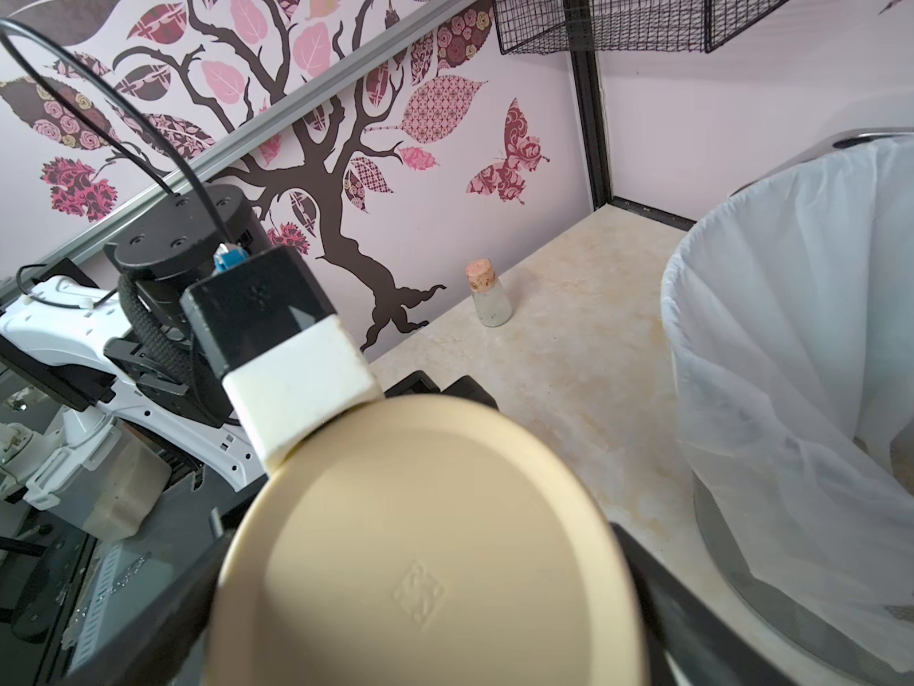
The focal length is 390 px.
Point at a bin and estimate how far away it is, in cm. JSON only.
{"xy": [779, 357], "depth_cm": 29.4}
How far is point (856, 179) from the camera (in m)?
0.265
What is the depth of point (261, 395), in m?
0.087
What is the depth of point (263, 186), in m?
0.637
